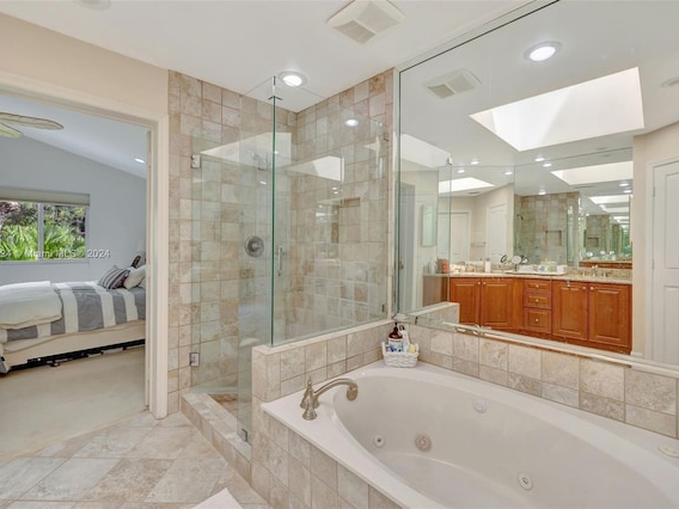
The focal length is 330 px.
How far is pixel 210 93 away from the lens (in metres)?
2.61

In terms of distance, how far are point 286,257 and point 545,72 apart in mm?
1857

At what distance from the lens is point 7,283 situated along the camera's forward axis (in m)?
5.10

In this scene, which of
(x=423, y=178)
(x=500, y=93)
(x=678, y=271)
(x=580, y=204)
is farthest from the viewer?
(x=423, y=178)

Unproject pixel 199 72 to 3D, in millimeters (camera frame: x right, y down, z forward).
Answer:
(-1037, -1345, 2415)

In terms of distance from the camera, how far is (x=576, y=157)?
1.65 metres

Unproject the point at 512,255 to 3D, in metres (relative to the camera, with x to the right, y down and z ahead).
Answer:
(0.99, 0.00, 1.87)

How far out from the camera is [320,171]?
2.64 m

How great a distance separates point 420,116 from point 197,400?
2582mm

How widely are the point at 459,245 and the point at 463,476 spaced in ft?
4.12

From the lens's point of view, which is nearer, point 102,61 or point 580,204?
point 580,204

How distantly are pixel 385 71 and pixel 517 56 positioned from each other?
2.86 ft

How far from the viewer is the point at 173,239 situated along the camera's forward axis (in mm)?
2416

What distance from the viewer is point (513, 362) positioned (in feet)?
5.67

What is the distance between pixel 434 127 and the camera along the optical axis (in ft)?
7.37

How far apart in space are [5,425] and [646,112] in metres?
4.12

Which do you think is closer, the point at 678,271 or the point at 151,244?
the point at 678,271

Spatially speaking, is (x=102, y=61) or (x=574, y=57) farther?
(x=102, y=61)

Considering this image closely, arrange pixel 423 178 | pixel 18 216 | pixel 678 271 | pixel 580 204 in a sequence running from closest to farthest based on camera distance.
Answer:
pixel 678 271 → pixel 580 204 → pixel 423 178 → pixel 18 216

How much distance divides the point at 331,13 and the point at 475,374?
2142mm

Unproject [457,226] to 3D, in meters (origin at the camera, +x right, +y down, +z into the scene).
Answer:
(0.76, -0.18, 2.11)

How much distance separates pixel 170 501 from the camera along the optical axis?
1.60 metres

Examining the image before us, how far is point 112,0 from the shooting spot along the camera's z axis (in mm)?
1674
